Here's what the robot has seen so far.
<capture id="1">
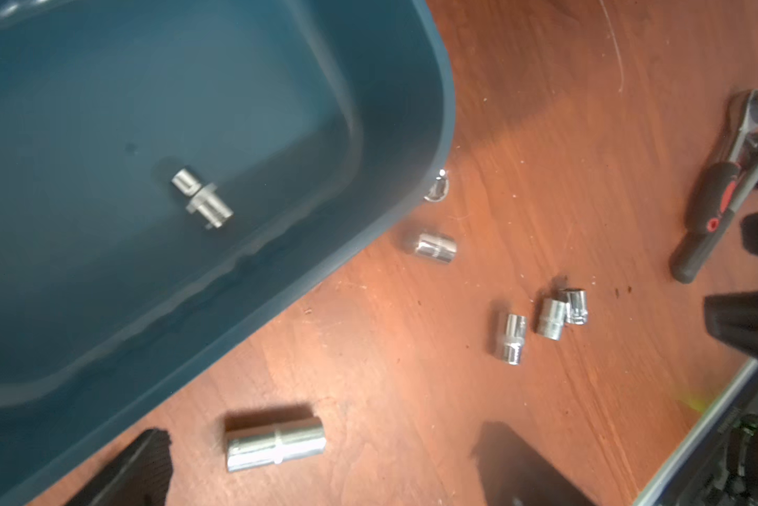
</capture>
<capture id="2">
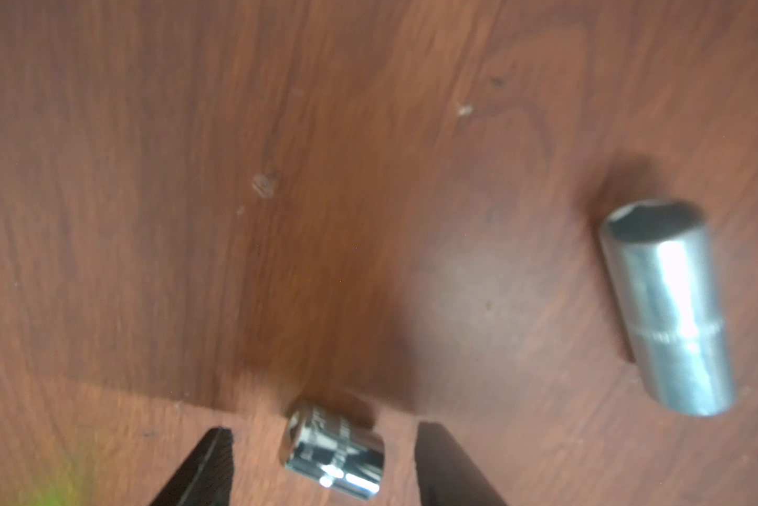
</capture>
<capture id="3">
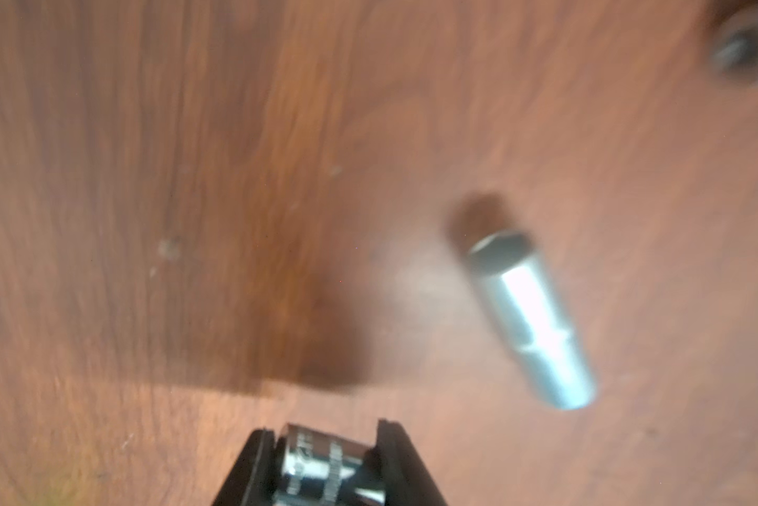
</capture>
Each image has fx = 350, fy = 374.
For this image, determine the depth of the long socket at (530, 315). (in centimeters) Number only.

8.4

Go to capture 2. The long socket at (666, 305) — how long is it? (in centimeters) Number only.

5.0

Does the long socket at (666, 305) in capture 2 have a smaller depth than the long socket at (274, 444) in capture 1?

yes

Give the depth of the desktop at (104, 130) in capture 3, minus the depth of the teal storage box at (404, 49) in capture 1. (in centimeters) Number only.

-7.3

